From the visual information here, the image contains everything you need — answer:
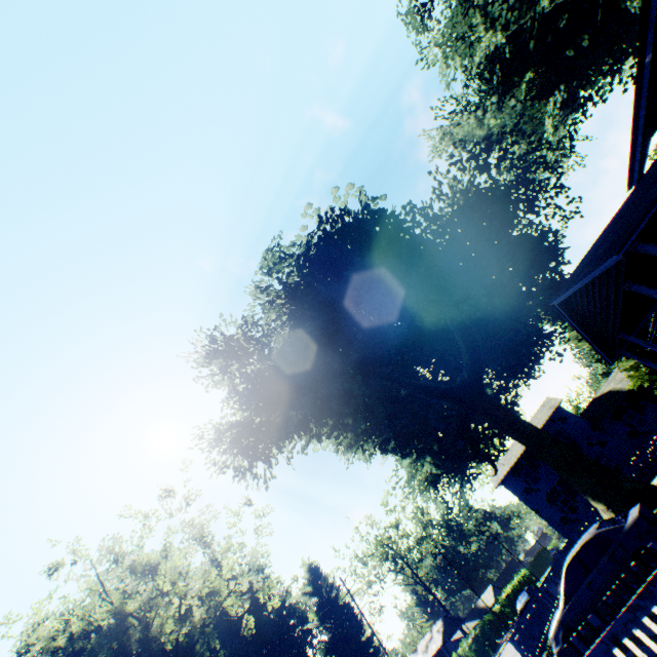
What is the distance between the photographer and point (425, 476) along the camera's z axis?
2569 cm

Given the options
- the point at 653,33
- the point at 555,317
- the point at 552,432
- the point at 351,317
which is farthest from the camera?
the point at 552,432

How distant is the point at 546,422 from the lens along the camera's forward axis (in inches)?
1334

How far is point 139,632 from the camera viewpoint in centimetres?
2191

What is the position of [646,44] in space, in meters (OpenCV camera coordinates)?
(4.34, -3.88, 4.49)

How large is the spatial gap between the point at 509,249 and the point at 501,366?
8.19 meters

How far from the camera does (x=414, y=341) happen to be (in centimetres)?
2469

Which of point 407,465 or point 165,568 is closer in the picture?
point 165,568

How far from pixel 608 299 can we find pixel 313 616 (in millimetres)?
42187

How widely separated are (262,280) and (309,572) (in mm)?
35705

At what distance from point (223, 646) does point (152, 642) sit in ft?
90.1

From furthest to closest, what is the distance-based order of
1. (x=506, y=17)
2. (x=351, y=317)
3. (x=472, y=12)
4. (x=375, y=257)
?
1. (x=472, y=12)
2. (x=506, y=17)
3. (x=351, y=317)
4. (x=375, y=257)

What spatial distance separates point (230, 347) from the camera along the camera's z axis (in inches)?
838

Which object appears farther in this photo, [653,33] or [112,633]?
[112,633]

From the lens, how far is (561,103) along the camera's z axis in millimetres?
28781

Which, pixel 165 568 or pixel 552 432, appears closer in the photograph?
pixel 165 568

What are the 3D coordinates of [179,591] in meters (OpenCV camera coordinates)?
(-9.96, 17.56, 21.91)

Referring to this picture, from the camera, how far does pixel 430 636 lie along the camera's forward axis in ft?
158

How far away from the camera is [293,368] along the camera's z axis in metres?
21.3

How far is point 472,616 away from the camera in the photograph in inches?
2790

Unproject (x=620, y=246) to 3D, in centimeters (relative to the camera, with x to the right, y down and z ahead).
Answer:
(738, -206, 830)

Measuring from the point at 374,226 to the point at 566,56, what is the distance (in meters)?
24.9

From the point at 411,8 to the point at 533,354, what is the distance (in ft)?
109
